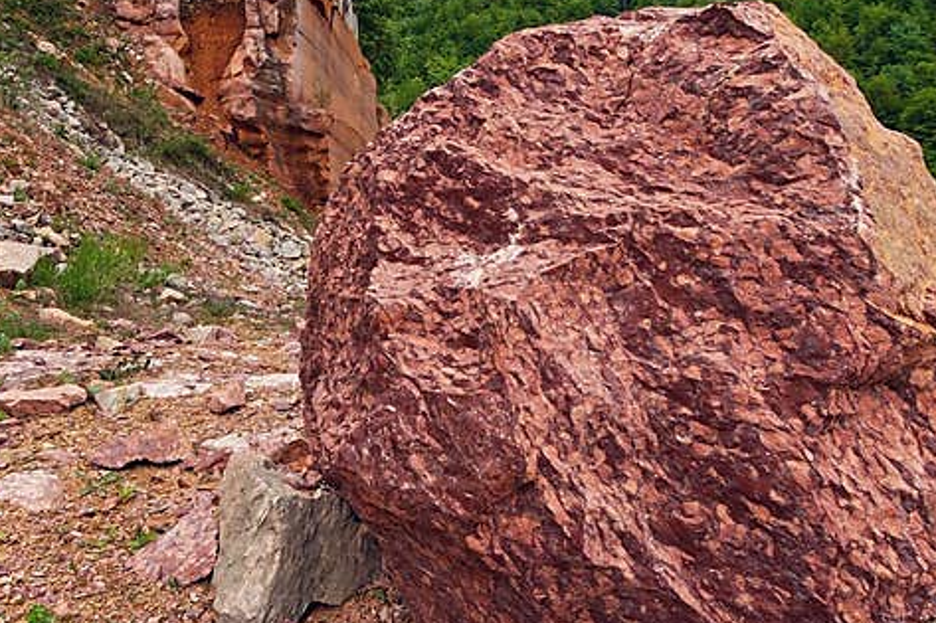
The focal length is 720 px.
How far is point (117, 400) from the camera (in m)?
4.06
